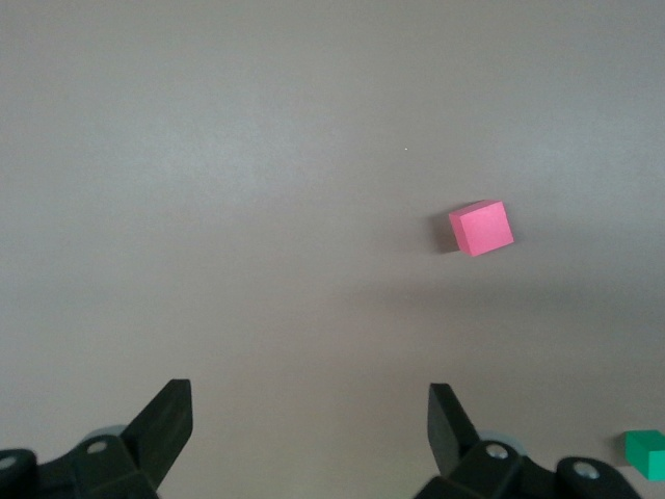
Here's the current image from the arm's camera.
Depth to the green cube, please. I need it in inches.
Approximately 23.9 in.
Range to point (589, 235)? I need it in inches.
Approximately 23.5 in.
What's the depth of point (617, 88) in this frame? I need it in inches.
Approximately 22.2 in.
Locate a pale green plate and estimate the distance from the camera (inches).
I can't tell, because I don't see any pale green plate.
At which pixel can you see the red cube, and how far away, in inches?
(480, 228), 21.4 in
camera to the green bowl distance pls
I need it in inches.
I can't spot any green bowl.
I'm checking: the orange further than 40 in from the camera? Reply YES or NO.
This photo doesn't show any orange.
